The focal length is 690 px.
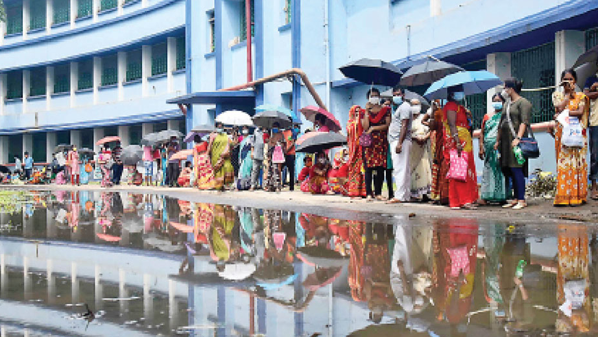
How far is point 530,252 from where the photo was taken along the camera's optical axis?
5696 mm

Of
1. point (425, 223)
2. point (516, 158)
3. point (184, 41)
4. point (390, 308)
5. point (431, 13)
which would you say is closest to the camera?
point (390, 308)

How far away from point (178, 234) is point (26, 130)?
3580 centimetres

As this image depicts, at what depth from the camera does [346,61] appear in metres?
21.5

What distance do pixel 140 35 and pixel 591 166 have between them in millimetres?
26712

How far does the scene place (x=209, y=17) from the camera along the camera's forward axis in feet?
94.5

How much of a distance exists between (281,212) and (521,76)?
715 centimetres

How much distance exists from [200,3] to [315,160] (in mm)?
14940

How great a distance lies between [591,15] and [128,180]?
2147cm

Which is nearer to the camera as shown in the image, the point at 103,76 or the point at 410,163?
the point at 410,163

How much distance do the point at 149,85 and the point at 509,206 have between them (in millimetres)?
26151

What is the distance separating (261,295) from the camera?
13.5 feet

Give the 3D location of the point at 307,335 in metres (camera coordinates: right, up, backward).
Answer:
(0.04, -0.77, -3.20)

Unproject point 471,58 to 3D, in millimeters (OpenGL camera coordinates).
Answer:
(4034, 2568, -16119)

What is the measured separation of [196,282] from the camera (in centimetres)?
456

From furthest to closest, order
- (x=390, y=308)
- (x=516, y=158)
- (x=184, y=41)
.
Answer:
(x=184, y=41)
(x=516, y=158)
(x=390, y=308)

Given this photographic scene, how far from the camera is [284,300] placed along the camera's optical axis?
3.97 meters

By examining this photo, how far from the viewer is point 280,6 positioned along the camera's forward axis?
23962 millimetres

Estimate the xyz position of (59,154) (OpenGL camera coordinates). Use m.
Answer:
(-10.63, 0.64, -30.73)

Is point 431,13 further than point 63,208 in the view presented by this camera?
Yes

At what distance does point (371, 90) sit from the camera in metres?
12.4

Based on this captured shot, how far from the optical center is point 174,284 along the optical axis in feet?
14.7

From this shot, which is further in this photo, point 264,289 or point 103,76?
point 103,76
